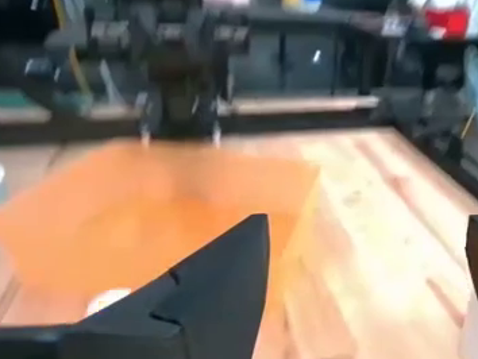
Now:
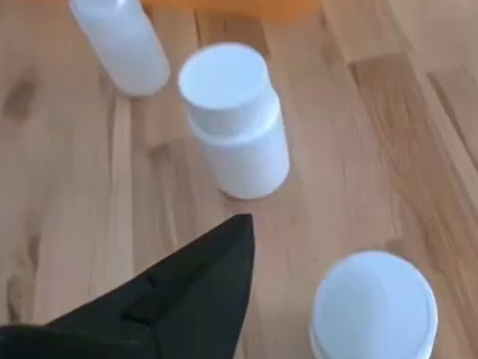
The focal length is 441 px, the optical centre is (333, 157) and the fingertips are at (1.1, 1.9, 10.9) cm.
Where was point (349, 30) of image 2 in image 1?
[307, 332]
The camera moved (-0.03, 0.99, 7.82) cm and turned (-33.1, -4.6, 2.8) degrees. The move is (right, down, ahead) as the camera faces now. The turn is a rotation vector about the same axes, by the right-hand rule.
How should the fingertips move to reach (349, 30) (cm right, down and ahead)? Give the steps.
Match in image 1: (307, 332)
Lens distortion: small
With the camera's turn undone = (307, 332) rotated by (33.1, 4.6, -2.8) degrees = (346, 68)
Disparity in y = 68 - 30 = 38 px
Pixels from centre = 68 - 157 = -89 px
Depth = (focal length × move down - pixels from centre × move ahead) / disparity = (441 × 0.99 - (-89) × 7.82) / 38 = (436.59 - (-695.98)) / 38 = 1132.57 / 38 = 29.8 cm
Right of the camera = (x - centre x) × depth / focal length = (349 - 333) × 29.8 / 441 = 1.1 cm
Down from the camera = (y - centre y) × depth / focal length = (30 - 157) × 29.8 / 441 = -8.6 cm
Offset = (right, down, depth) - fingertips = (1.1, -8.6, 29.8) - (1.1, 1.9, 10.9) = (0.0, -10.5, 18.9) cm
Between the fingers? no
